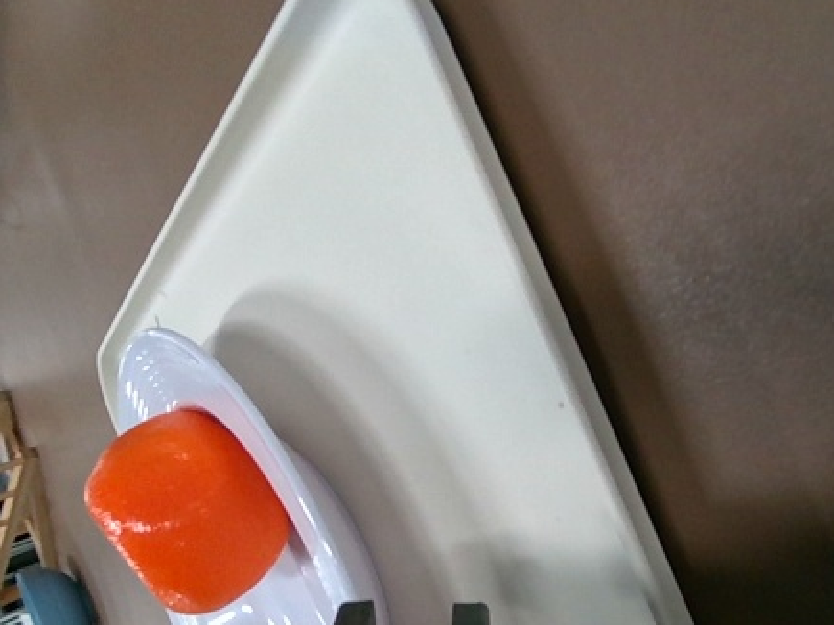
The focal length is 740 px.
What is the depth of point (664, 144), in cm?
13.2
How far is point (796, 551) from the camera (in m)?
0.135
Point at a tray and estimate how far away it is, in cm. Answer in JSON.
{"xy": [344, 252], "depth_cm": 21.6}
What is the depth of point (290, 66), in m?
0.202
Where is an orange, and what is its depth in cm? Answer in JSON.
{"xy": [181, 497], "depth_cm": 25.0}
